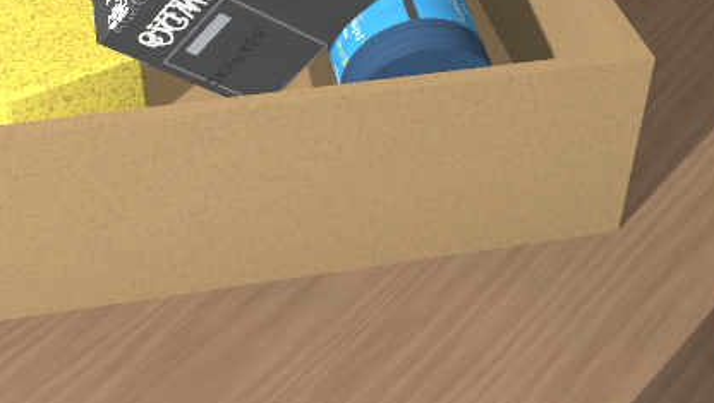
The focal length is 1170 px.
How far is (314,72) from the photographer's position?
48.5 centimetres

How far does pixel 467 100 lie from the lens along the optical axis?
36.5 cm

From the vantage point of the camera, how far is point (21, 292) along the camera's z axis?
37.8cm

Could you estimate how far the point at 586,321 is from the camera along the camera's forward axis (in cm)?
38.8

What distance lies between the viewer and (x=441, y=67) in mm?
391

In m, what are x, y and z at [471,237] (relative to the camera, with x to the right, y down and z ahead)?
(0.039, 0.012, 0.406)

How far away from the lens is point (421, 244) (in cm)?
40.3

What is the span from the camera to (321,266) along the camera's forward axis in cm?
40.0

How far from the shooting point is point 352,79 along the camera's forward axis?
39.5 centimetres

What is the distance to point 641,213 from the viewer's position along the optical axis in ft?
1.403
